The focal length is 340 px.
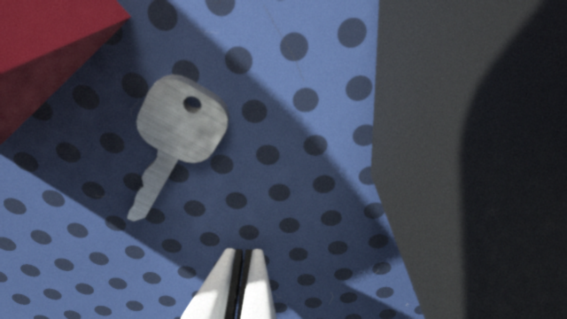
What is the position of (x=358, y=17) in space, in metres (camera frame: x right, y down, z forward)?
(0.015, -0.028, 0.067)

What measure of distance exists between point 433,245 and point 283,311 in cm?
8.4

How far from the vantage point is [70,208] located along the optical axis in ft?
0.30

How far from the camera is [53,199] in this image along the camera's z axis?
3.59 inches

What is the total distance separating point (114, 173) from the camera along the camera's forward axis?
87 millimetres

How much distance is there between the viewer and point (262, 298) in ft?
0.24

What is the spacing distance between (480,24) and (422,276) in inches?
1.45

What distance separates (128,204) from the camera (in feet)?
0.30

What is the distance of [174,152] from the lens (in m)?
0.08

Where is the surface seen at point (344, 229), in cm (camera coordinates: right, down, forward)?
(1.7, 2.0, 9.6)

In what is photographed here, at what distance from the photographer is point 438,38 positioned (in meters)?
0.04

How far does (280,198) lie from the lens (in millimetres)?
90

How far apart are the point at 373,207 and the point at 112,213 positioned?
7.2 cm
